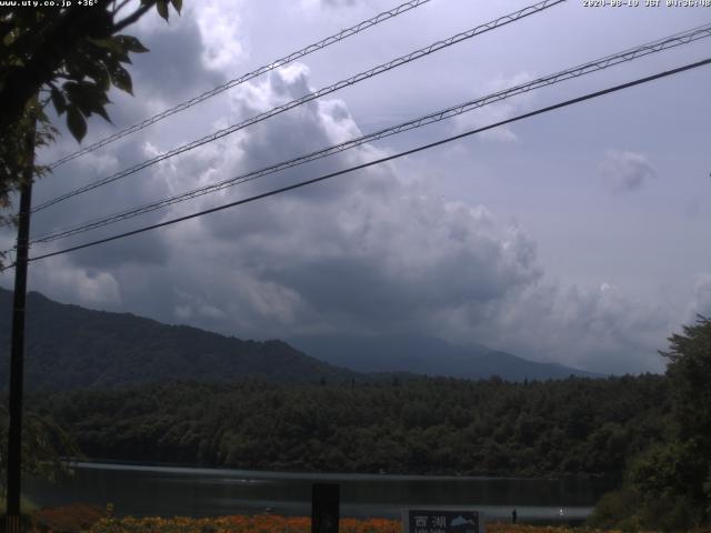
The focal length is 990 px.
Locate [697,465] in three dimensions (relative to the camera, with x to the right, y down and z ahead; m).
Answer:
(9.70, 5.66, 28.20)

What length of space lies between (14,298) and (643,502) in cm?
1961

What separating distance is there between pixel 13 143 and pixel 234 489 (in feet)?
217

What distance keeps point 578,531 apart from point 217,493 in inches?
1784

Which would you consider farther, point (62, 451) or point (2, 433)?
point (62, 451)

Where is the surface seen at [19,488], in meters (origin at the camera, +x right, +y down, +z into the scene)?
(-6.79, 4.48, 20.08)

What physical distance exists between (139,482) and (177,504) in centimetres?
2693

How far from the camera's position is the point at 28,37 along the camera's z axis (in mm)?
5031

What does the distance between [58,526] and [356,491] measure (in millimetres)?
48921

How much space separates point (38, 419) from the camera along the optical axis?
84.4 feet

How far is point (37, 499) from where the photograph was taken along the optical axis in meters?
52.6

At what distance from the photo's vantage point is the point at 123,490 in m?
65.1

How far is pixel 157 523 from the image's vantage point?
65.6 ft

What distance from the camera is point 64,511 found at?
23172mm

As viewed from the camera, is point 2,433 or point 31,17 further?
point 2,433

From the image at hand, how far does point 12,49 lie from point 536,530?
17.4 meters

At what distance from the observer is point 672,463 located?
93.8 ft

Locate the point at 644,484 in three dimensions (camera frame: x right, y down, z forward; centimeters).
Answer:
(857, 647, 2944)

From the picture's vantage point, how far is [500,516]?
45.2 meters

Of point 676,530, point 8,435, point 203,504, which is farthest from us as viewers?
point 203,504

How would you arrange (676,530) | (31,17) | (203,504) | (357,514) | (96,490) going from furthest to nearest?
(96,490), (203,504), (357,514), (676,530), (31,17)

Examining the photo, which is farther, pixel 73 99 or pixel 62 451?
pixel 62 451

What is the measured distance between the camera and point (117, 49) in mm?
5000
